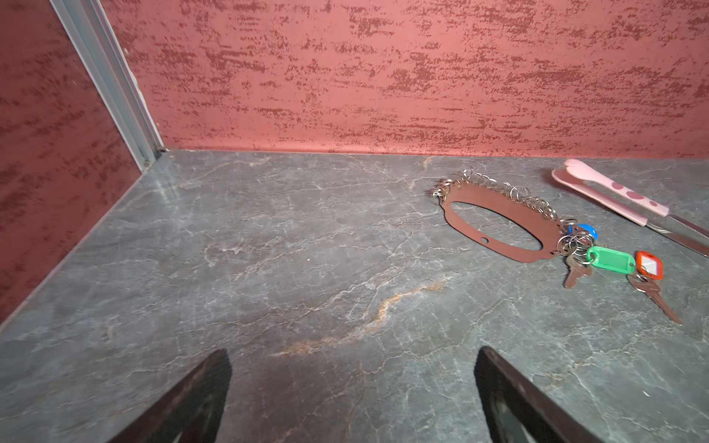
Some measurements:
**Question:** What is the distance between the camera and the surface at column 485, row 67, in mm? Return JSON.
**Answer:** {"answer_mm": 387}

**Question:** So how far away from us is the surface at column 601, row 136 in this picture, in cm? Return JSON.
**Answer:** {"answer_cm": 47.6}

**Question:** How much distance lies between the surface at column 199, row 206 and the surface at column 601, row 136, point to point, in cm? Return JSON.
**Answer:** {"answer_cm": 70.0}

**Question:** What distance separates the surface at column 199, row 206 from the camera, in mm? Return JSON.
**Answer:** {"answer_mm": 312}

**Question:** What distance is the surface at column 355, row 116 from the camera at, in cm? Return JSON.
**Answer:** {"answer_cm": 42.5}

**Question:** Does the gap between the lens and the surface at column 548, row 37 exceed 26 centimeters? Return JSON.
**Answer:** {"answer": true}

